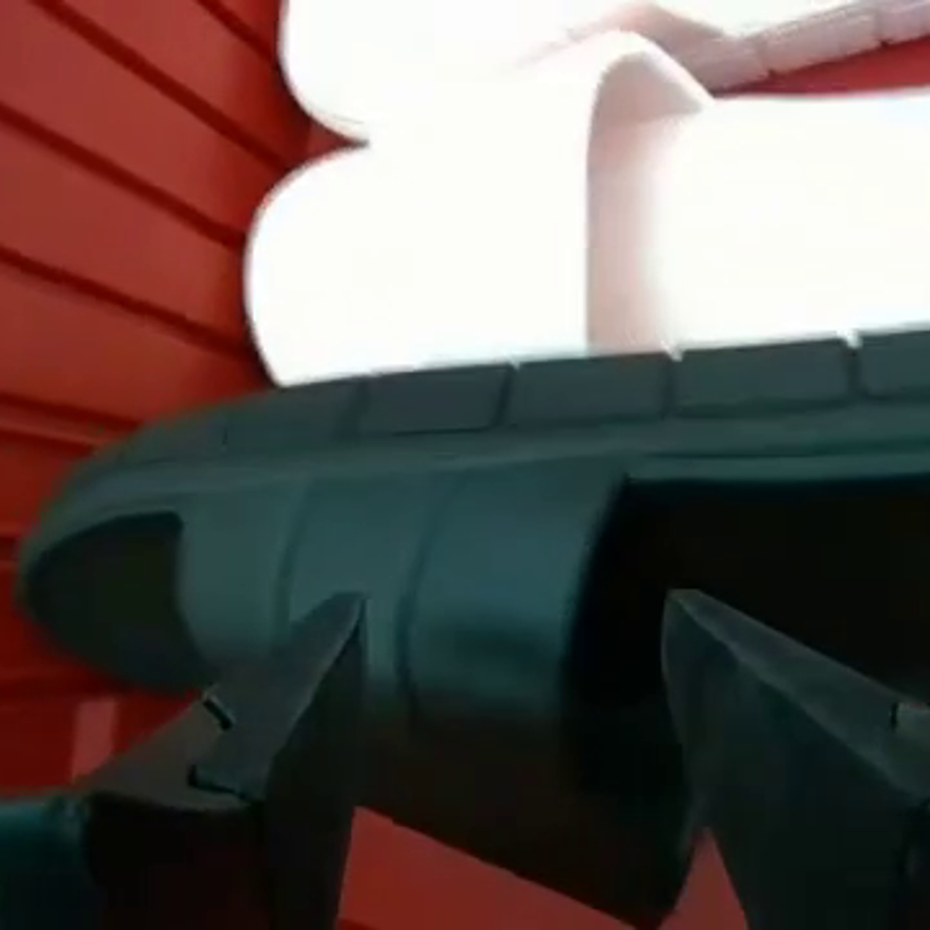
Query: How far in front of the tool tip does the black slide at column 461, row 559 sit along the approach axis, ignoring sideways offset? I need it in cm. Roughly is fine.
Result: ~2 cm
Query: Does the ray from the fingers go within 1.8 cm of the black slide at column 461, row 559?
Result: Yes
